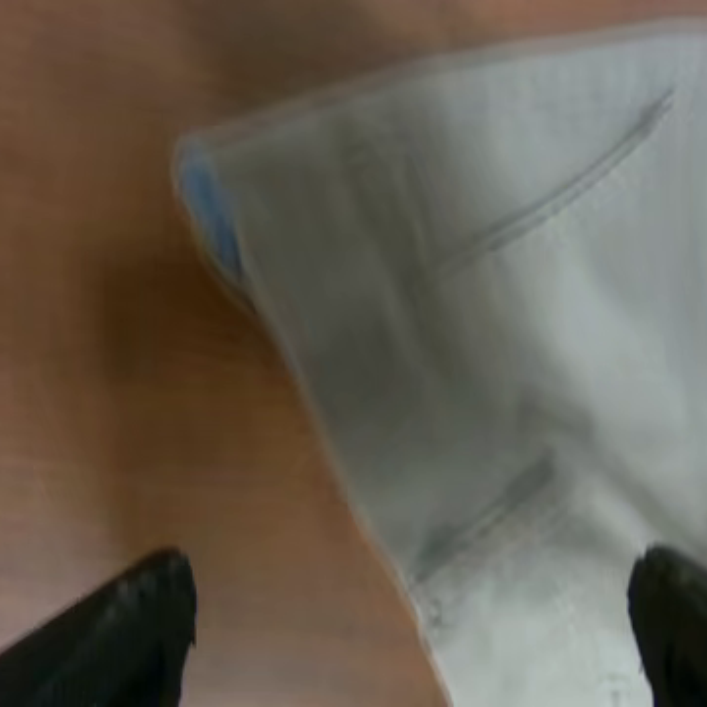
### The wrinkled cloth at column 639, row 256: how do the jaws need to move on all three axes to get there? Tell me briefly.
Move 81 mm right, 3 mm up and 151 mm forward.

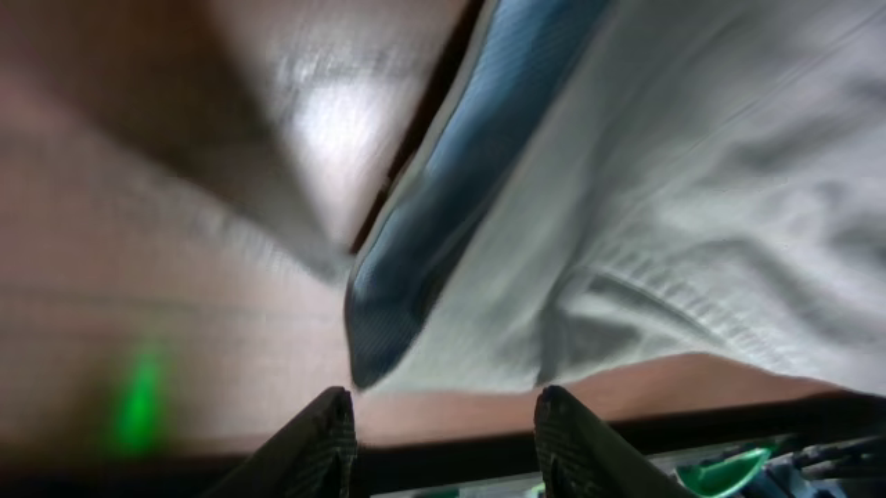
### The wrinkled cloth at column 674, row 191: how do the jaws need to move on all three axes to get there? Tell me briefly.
Move 40 mm right, 48 mm up and 2 mm forward.

